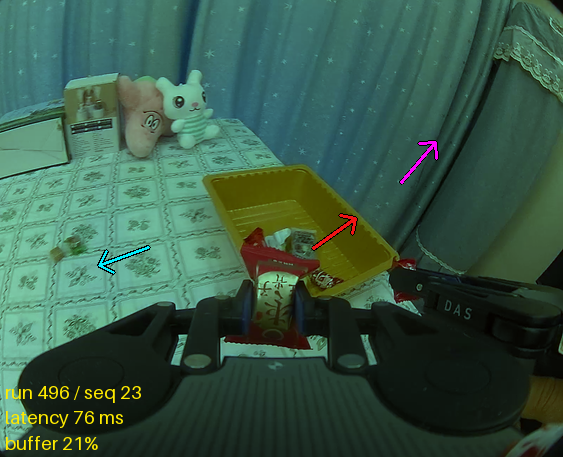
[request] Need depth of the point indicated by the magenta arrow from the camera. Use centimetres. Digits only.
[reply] 100.8
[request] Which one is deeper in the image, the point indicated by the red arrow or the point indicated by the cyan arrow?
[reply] point indicated by the red arrow
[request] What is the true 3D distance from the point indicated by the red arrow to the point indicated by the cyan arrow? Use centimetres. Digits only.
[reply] 40.9
